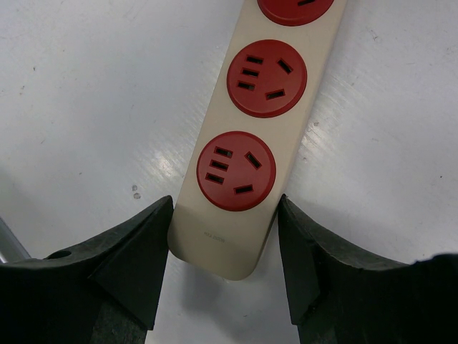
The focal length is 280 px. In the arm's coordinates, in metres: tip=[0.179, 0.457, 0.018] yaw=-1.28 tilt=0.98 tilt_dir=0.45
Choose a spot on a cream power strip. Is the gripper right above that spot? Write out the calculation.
Cream power strip: pixel (266, 89)
Where the gripper would land: (224, 205)
Gap right in the image: about 0.025 m
Gap up in the image: about 0.052 m
Image right, in the arm's axes = (cos(yaw), sin(yaw)) = (cos(-1.28), sin(-1.28)) = (0.287, -0.958)
Image up, in the arm's axes = (-sin(yaw), cos(yaw)) = (0.958, 0.287)
Move = gap right * image right + gap up * image up = 0.025 * (0.287, -0.958) + 0.052 * (0.958, 0.287) = (0.057, -0.009) m
Goal = tip + move = (0.179, 0.457) + (0.057, -0.009) = (0.236, 0.448) m
Length of the move = sqrt(0.057^2 + (-0.009)^2) = 0.058 m
Lined up (within 0.02 m)? 0.058 >= 0.02, so no
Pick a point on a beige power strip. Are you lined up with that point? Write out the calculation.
Beige power strip: pixel (222, 240)
Where the gripper would land: (224, 205)
Gap right in the image: about 0.005 m
Gap up in the image: about -0.015 m
Image right, in the arm's axes = (cos(yaw), sin(yaw)) = (cos(-1.28), sin(-1.28)) = (0.287, -0.958)
Image up, in the arm's axes = (-sin(yaw), cos(yaw)) = (0.958, 0.287)
Move = gap right * image right + gap up * image up = 0.005 * (0.287, -0.958) + (-0.015) * (0.958, 0.287) = (-0.013, -0.009) m
Goal = tip + move = (0.179, 0.457) + (-0.013, -0.009) = (0.166, 0.448) m
Length of the move = sqrt((-0.013)^2 + (-0.009)^2) = 0.016 m
Lined up (within 0.02 m)? 0.016 < 0.02, so yes
